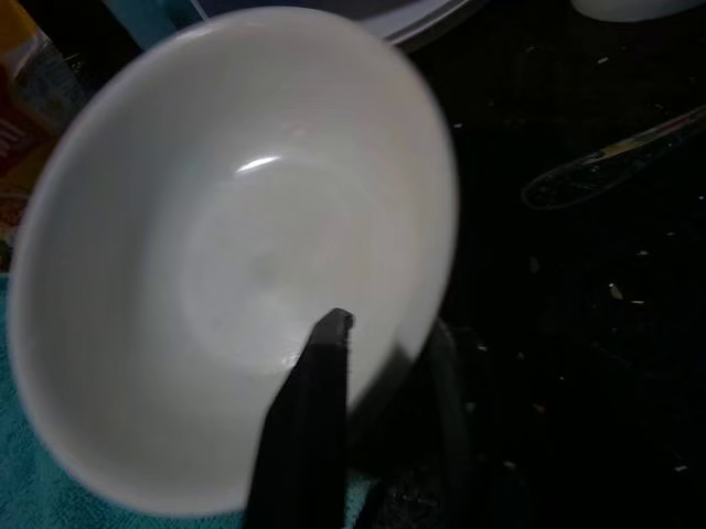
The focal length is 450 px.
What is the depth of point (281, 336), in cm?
15.3
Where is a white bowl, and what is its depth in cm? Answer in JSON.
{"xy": [256, 182], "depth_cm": 17.4}
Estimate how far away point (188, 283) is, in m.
0.172
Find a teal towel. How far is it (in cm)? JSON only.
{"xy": [30, 507], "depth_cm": 16.9}
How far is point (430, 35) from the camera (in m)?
0.254
